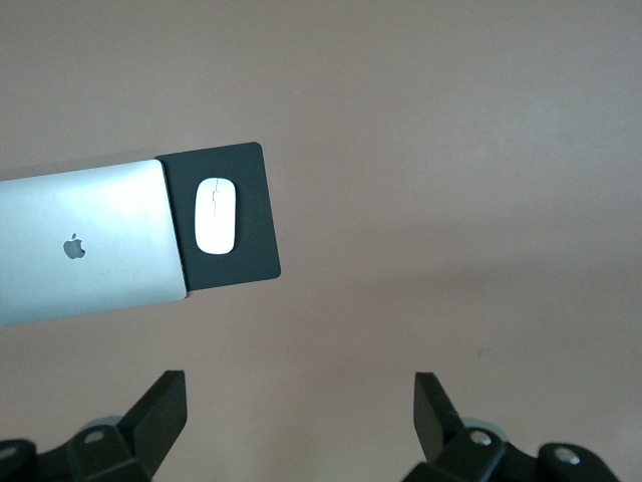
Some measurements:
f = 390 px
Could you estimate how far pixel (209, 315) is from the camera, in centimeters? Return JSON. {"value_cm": 60.7}
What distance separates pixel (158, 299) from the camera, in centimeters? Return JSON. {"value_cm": 58.9}
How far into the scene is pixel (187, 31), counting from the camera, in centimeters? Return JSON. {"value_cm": 55.2}
